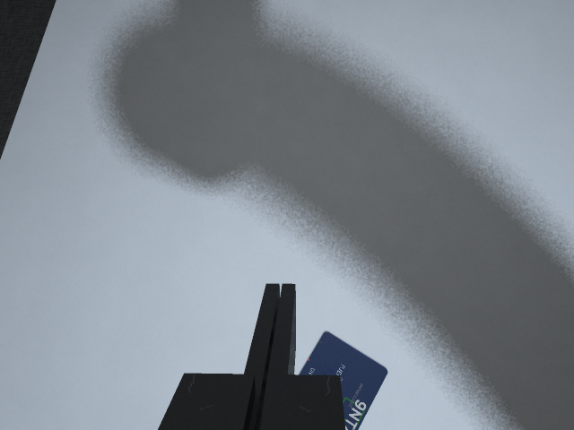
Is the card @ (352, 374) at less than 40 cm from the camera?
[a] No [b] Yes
b
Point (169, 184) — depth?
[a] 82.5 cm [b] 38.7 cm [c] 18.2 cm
b
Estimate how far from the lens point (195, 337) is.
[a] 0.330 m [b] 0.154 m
a
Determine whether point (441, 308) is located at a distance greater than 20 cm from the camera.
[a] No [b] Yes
b
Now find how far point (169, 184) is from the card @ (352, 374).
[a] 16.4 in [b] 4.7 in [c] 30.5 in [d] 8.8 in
d
